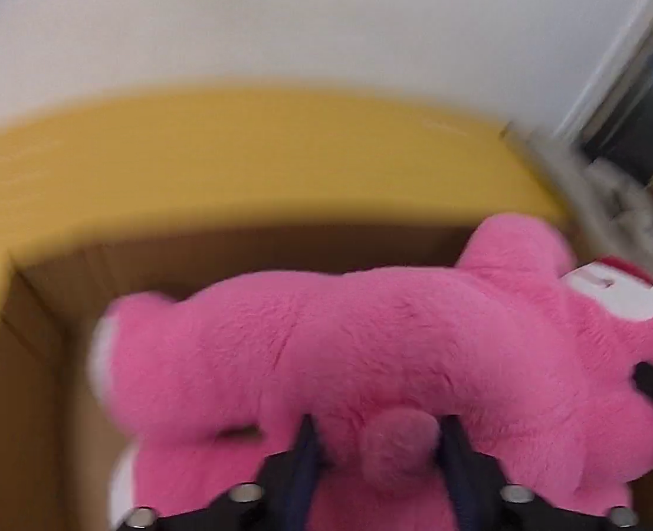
Find the distance between the surface at (453, 358) and the camera. I need it in metres. Number only. -> 0.105
Camera distance of the surface at (524, 161) in metres? Number only. -> 0.563
What distance is the surface at (348, 504) from the camera at in metres? Number only. -> 0.103
In three-dimensional space, how far apart are the surface at (97, 159) and the surface at (348, 504) in metres? Number only. -> 0.417
Report the depth value at the surface at (390, 529). I need it in metres. Number only. -> 0.096
What's the distance from my viewpoint to the surface at (534, 193) in metres? Number only. -> 0.488
Let me check the distance from the surface at (534, 193) to the surface at (453, 358). I need it in metres. Number only. -> 0.495
Does the surface at (202, 412) lie farther from the camera than the surface at (97, 159)? -> no
